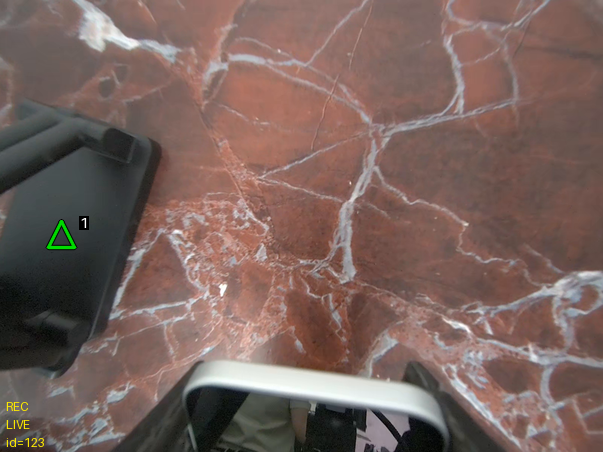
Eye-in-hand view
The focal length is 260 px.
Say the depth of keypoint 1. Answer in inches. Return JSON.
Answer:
{"value_in": 5.7}
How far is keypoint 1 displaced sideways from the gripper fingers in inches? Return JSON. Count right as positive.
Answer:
{"right_in": -5.3}
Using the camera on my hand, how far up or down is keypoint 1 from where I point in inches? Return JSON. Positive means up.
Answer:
{"up_in": 0.8}
